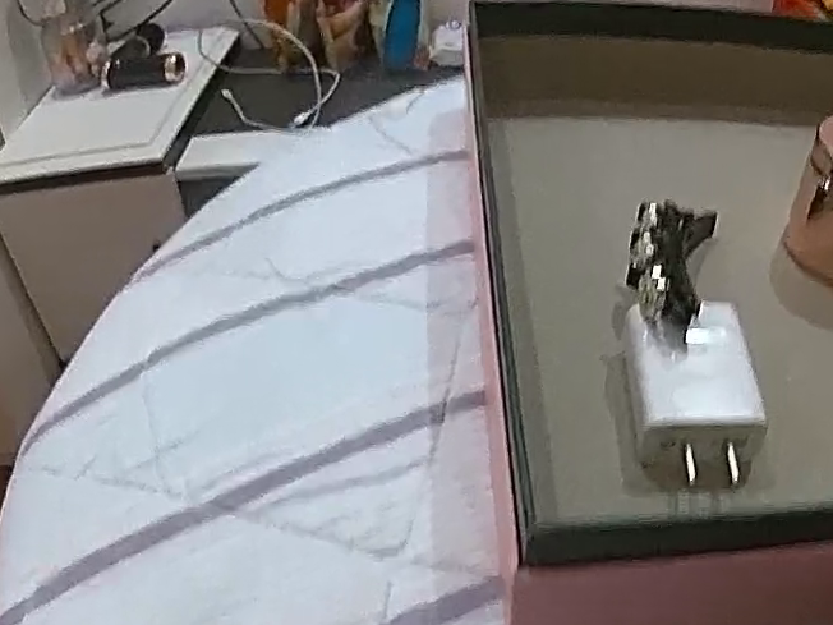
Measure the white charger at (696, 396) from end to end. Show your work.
Actual size ≈ 4.9 cm
Opposite edges: (686, 327), (709, 487)
Apparent size = sqrt((709 - 686)^2 + (487 - 327)^2) = 162 px
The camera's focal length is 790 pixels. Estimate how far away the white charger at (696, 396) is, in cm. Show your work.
Distance from the camera = focal length * actual size / apparent size = 790 * 4.9 / 162 = 23.9 cm
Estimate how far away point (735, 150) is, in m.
0.353
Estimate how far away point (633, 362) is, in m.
0.242
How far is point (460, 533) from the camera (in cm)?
22.1
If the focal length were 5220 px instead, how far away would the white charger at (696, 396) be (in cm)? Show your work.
Distance from the camera = focal length * actual size / apparent size = 5220 * 4.9 / 162 = 157.9 cm
